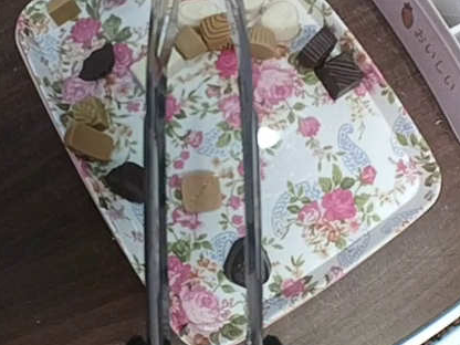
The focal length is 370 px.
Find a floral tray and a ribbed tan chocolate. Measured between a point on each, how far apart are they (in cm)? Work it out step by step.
Floral tray: at (351, 171), depth ≈ 24.4 cm
Ribbed tan chocolate: at (216, 32), depth ≈ 23.8 cm
Offset across the image ≈ 13.2 cm
Depth offset = 24.4 - 23.8 = 0.6 cm
Total distance = √(offset across the image² + depth offset²) = √(13.2² + 0.6²) = 13.2 cm
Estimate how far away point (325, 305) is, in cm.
23.8
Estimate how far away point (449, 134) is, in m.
0.250
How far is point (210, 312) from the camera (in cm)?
23.6
